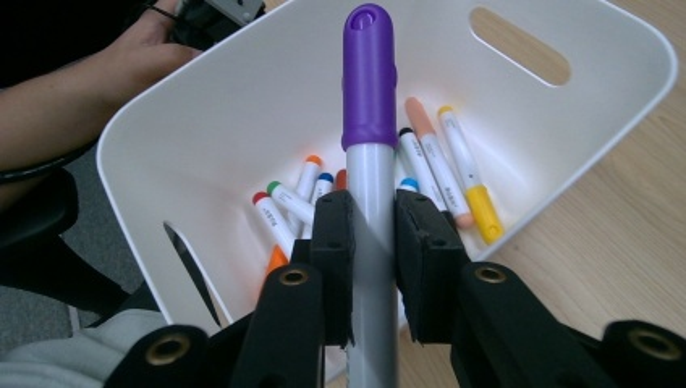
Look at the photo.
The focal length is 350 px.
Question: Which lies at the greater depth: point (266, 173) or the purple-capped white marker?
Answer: point (266, 173)

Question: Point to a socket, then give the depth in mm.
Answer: not in frame

